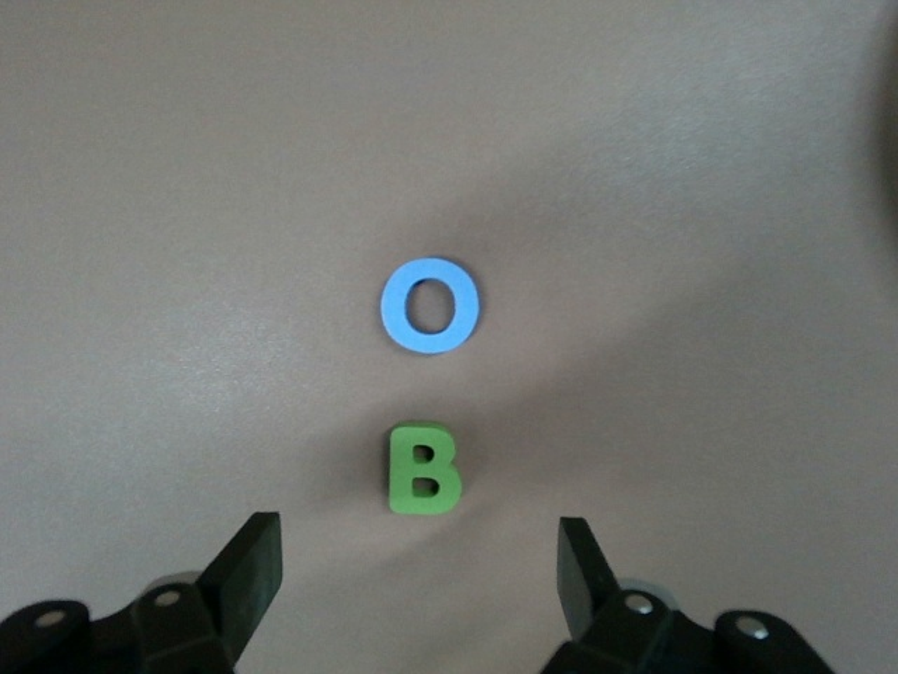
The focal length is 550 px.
to get to the small green letter, which way does the gripper go and how far on each axis
Report lengths in millimetres. Count right and down and forward as positive. -> (0, -10, 33)
